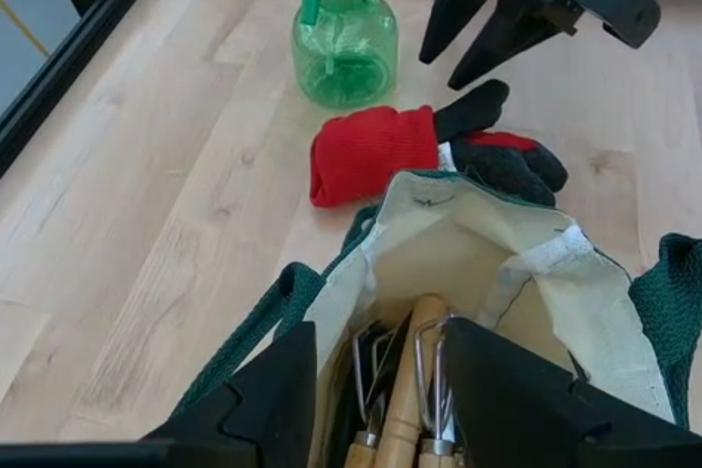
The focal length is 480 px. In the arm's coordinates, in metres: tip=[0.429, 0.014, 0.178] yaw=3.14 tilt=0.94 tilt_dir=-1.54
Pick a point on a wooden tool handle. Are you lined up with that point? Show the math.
Wooden tool handle: pixel (403, 418)
Going straight down, the gripper lands at: (371, 450)
Error right in the picture ~ 0.014 m
Error up in the picture ~ 0.011 m
Picture right, in the arm's axes = (cos(yaw), sin(yaw)) = (cos(3.14), sin(3.14)) = (-1.000, 0.002)
Picture up, in the arm's axes = (-sin(yaw), cos(yaw)) = (-0.002, -1.000)
Move = error right * picture right + error up * picture up = 0.014 * (-1.000, 0.002) + 0.011 * (-0.002, -1.000) = (-0.014, -0.011) m
Target = tip + move = (0.429, 0.014) + (-0.014, -0.011) = (0.415, 0.003) m
Distance to move = sqrt((-0.014)**2 + (-0.011)**2) = 0.018 m
Lined up (within 0.02 m)? 0.018 < 0.02, so yes
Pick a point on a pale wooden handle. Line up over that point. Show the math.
Pale wooden handle: pixel (436, 464)
Going straight down, the gripper lands at: (371, 450)
Error right in the picture ~ 0.028 m
Error up in the picture ~ -0.006 m
Picture right, in the arm's axes = (cos(yaw), sin(yaw)) = (cos(3.14), sin(3.14)) = (-1.000, 0.002)
Picture up, in the arm's axes = (-sin(yaw), cos(yaw)) = (-0.002, -1.000)
Move = error right * picture right + error up * picture up = 0.028 * (-1.000, 0.002) + (-0.006) * (-0.002, -1.000) = (-0.028, 0.006) m
Target = tip + move = (0.429, 0.014) + (-0.028, 0.006) = (0.401, 0.020) m
Distance to move = sqrt((-0.028)**2 + 0.006**2) = 0.029 m
Lined up already (within 0.02 m)? 0.029 >= 0.02, so no
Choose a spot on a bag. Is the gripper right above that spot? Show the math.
Bag: pixel (458, 242)
Going straight down, the gripper lands at: (371, 450)
Error right in the picture ~ 0.038 m
Error up in the picture ~ 0.068 m
Picture right, in the arm's axes = (cos(yaw), sin(yaw)) = (cos(3.14), sin(3.14)) = (-1.000, 0.002)
Picture up, in the arm's axes = (-sin(yaw), cos(yaw)) = (-0.002, -1.000)
Move = error right * picture right + error up * picture up = 0.038 * (-1.000, 0.002) + 0.068 * (-0.002, -1.000) = (-0.038, -0.068) m
Target = tip + move = (0.429, 0.014) + (-0.038, -0.068) = (0.391, -0.054) m
Distance to move = sqrt((-0.038)**2 + (-0.068)**2) = 0.078 m
Lined up (within 0.02 m)? 0.078 >= 0.02, so no
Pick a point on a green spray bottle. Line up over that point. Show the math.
Green spray bottle: pixel (344, 22)
Going straight down, the gripper lands at: (371, 450)
Error right in the picture ~ -0.005 m
Error up in the picture ~ 0.301 m
Picture right, in the arm's axes = (cos(yaw), sin(yaw)) = (cos(3.14), sin(3.14)) = (-1.000, 0.002)
Picture up, in the arm's axes = (-sin(yaw), cos(yaw)) = (-0.002, -1.000)
Move = error right * picture right + error up * picture up = -0.005 * (-1.000, 0.002) + 0.301 * (-0.002, -1.000) = (0.004, -0.301) m
Target = tip + move = (0.429, 0.014) + (0.004, -0.301) = (0.433, -0.287) m
Distance to move = sqrt(0.004**2 + (-0.301)**2) = 0.301 m
Lined up already (within 0.02 m)? 0.301 >= 0.02, so no
